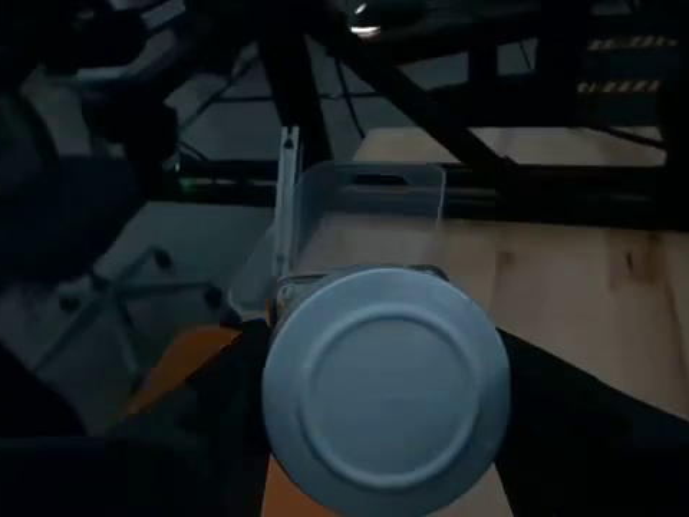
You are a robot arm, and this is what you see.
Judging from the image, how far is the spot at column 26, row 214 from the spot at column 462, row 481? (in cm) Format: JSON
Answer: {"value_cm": 152.9}
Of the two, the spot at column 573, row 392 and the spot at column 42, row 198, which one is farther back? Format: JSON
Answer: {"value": "spot at column 42, row 198"}
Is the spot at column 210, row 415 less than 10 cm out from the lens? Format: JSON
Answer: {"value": true}
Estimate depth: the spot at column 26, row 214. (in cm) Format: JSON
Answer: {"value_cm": 129.2}
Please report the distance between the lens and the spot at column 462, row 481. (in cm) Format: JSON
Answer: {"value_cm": 7.8}
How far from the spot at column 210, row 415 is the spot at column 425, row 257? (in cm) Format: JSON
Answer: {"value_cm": 41.0}
